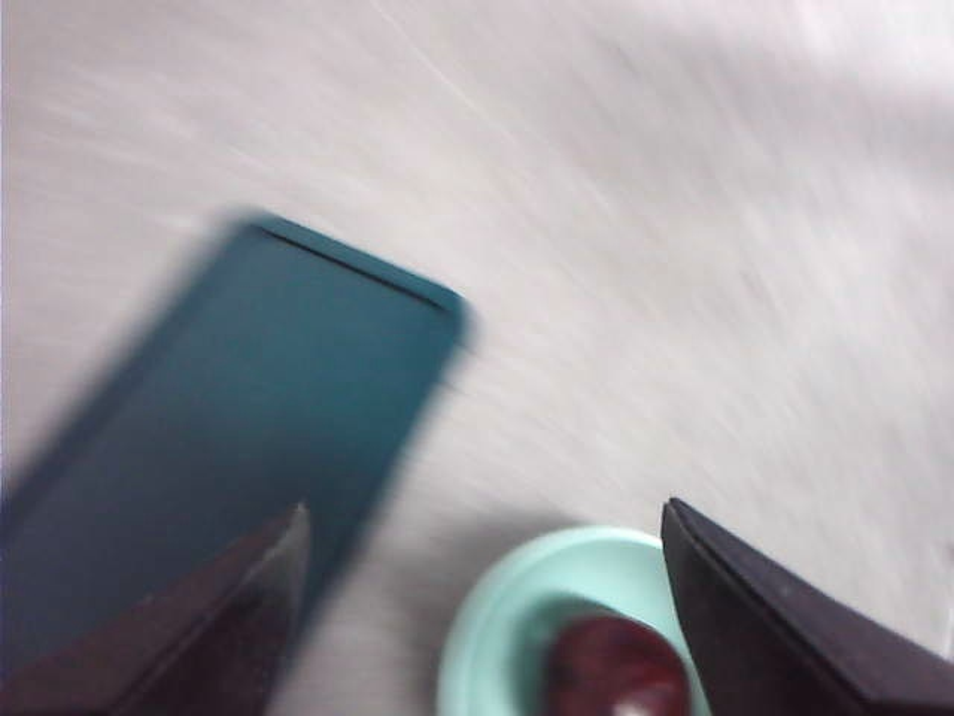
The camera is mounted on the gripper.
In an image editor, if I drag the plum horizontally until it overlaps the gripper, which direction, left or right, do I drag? left
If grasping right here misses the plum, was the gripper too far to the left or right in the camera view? left
